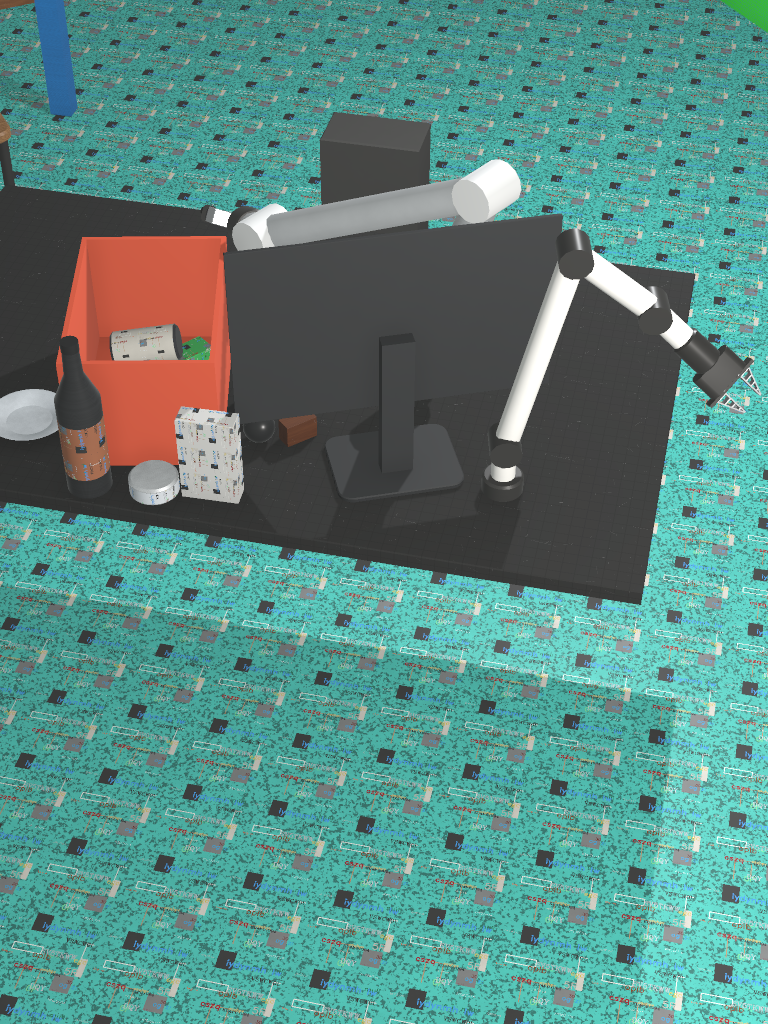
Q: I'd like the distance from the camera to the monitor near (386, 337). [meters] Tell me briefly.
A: It's about 2.73 m away.
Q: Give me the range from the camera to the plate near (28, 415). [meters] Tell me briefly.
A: I'd estimate 3.02 m.
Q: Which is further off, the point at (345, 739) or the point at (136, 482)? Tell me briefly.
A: That would be the point at (345, 739).
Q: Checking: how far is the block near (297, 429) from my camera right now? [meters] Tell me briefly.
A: 2.95 m, roughly.
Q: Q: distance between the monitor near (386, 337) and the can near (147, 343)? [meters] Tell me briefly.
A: I get 0.53 m.
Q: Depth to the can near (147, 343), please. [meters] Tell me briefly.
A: I'd say 3.04 m.
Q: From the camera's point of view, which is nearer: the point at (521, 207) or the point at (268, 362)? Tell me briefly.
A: It looks like the point at (268, 362) is nearer.
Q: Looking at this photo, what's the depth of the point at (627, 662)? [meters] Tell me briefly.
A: Looks like 3.61 m.
